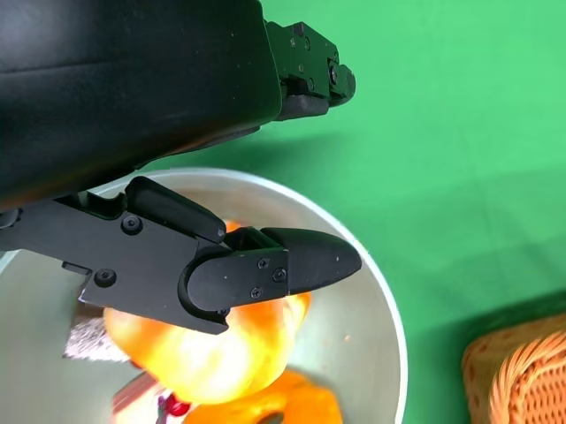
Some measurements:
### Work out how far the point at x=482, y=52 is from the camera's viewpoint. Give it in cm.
about 27.2 cm

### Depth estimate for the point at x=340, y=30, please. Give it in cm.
about 25.9 cm

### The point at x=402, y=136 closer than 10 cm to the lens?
no

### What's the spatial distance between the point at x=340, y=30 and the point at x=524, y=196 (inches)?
about 7.8 in

